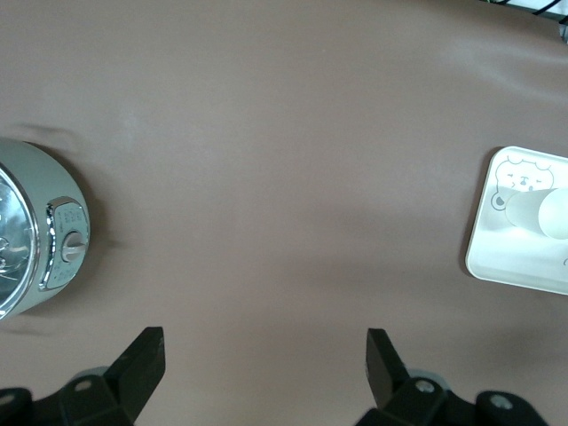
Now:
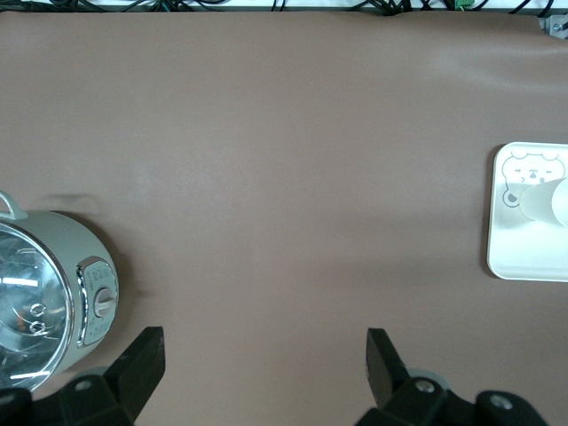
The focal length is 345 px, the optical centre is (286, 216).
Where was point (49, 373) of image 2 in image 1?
[4, 313]
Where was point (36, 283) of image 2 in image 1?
[1, 217]
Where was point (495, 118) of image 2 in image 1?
[499, 119]
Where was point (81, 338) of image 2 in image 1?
[43, 281]
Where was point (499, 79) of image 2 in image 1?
[510, 80]
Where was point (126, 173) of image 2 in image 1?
[112, 113]
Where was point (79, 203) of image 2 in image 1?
[56, 138]
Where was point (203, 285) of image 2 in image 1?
[180, 244]
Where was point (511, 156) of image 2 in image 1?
[507, 160]
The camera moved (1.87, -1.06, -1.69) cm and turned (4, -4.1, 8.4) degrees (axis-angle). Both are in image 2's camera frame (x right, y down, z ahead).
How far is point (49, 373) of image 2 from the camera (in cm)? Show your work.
In image 1: (4, 313)
Lens distortion: small
Corrected for the turn = (4, 313) rotated by (-4, 4.1, -8.4) degrees = (54, 371)
Shift in x = 54 − 49 = 5 px, too small to triangulate
Estimated depth ≈ 44.7 cm
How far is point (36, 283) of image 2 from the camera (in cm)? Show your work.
In image 1: (1, 217)
Lens distortion: small
Corrected for the turn = (1, 217) rotated by (-4, 4.1, -8.4) degrees = (43, 278)
Shift in x = 43 − 36 = 7 px, too small to triangulate
Estimated depth ≈ 50.1 cm
